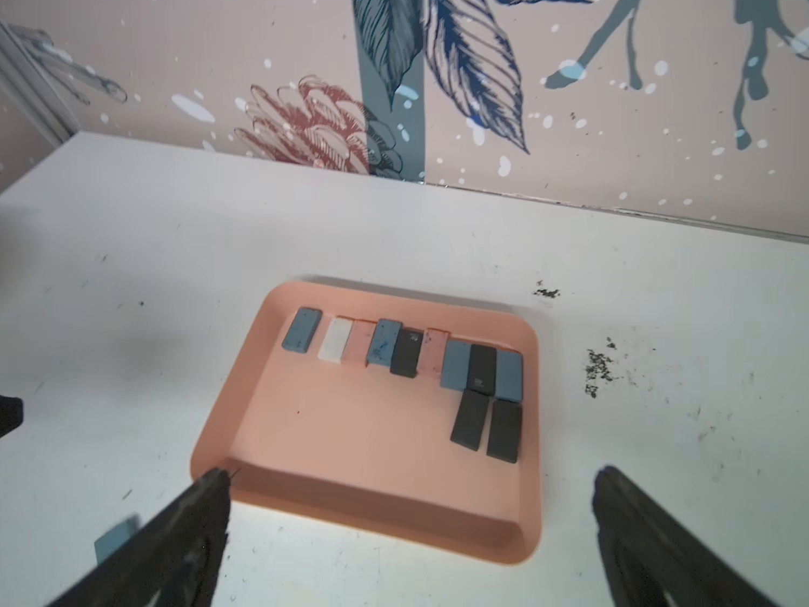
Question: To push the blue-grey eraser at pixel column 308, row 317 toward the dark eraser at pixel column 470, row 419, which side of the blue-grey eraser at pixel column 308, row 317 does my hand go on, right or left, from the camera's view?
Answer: Left.

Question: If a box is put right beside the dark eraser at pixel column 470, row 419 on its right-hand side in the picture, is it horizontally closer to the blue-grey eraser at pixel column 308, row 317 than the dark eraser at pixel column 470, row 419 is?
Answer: No.

